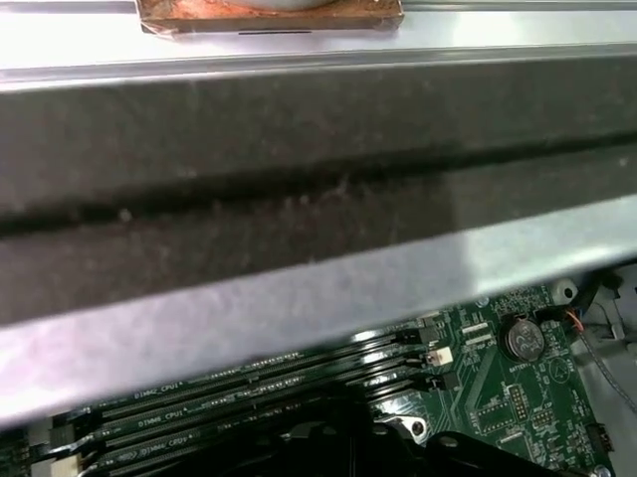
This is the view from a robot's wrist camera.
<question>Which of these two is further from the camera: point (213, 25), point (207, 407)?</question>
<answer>point (213, 25)</answer>
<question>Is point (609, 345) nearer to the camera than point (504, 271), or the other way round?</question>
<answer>point (504, 271)</answer>
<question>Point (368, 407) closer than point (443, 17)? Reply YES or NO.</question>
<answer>YES.</answer>
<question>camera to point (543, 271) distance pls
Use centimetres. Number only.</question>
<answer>9.4</answer>
